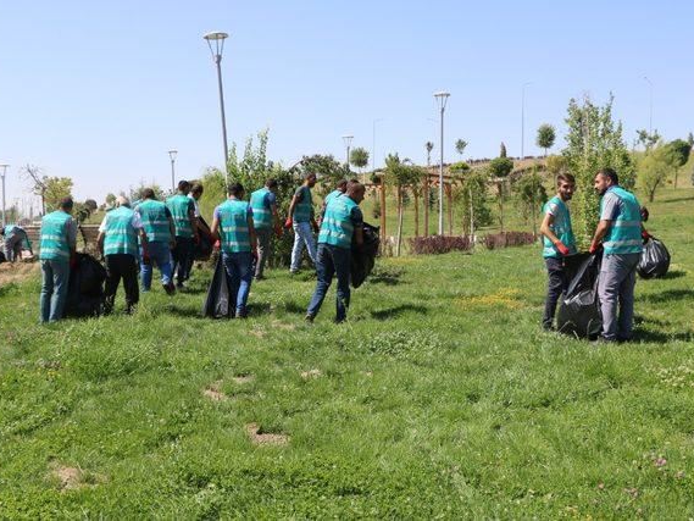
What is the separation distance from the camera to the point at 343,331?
773cm

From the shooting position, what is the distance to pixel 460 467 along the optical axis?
171 inches

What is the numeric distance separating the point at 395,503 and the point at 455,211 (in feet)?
91.3

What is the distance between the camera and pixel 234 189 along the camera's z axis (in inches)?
358

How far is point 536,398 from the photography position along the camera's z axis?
550cm

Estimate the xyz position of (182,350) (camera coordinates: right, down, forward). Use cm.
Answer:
(-170, 93, 708)

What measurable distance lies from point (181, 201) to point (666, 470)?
28.0 feet

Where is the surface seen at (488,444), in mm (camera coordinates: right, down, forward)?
(952, 1240, 4667)

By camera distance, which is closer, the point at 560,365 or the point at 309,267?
the point at 560,365

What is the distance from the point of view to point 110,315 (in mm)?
8835

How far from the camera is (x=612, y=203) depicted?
701 centimetres

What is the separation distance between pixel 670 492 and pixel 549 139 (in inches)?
2792

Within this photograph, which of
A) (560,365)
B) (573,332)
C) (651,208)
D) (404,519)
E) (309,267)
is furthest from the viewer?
(651,208)

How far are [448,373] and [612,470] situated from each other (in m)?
2.12

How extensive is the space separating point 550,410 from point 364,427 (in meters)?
1.45

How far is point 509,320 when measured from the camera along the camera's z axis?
8696 mm

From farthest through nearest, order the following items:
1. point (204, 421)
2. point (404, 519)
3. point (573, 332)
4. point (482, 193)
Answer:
1. point (482, 193)
2. point (573, 332)
3. point (204, 421)
4. point (404, 519)

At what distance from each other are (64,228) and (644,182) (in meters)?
42.2

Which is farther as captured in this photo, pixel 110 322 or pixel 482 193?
pixel 482 193

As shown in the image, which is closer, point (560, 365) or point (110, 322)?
point (560, 365)

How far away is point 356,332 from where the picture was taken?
7.70 m

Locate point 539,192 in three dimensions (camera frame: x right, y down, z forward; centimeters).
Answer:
(756, -268, 2724)

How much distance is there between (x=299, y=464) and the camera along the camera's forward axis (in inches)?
173
